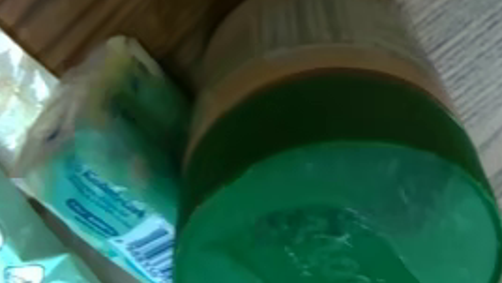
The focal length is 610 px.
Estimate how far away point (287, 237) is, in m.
0.113
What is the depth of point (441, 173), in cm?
10.8
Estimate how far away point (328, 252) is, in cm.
11.6
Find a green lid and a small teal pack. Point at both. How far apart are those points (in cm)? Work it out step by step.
Green lid: pixel (341, 242), depth: about 11.5 cm
Small teal pack: pixel (96, 165), depth: about 13.5 cm
Gap in the image plane: about 5.7 cm
Depth gap = 13.5 - 11.5 = 2.0 cm
Distance = sqrt(gap in the image plane^2 + depth gap^2) = sqrt(5.7^2 + 2.0^2) = 6.0 cm
